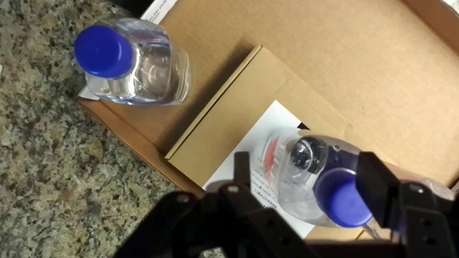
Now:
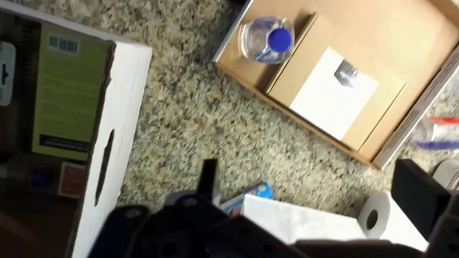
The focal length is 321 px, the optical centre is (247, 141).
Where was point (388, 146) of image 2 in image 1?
out of view
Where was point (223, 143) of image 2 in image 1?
[97, 228]
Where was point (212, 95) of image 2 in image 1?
[88, 150]
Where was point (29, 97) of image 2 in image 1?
out of view
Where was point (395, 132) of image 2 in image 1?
hidden
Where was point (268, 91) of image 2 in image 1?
[168, 157]
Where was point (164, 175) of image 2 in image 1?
out of view
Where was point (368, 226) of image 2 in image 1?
out of view
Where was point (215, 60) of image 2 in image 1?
[84, 95]
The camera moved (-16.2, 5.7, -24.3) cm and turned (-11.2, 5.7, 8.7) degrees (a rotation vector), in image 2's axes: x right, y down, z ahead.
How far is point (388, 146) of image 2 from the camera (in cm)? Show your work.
In image 1: out of view, so can't triangulate
Depth ≈ 67.7 cm
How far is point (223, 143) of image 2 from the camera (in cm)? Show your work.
In image 1: (97, 228)
Lens distortion: small
With the camera's turn undone = (97, 228) rotated by (11.2, -5.7, -8.7) degrees = (74, 190)
Shift in x = 74 - 223 = -149 px
Pixels from centre = 74 - 247 = -173 px
Depth = (focal length × move right - pixels from centre × move ahead) / shift = (321 × (-16.2) - (-173) × (-24.3)) / (-149) = (-5200.2 - 4203.9) / (-149) = -9404.1 / (-149) = 63.1 cm
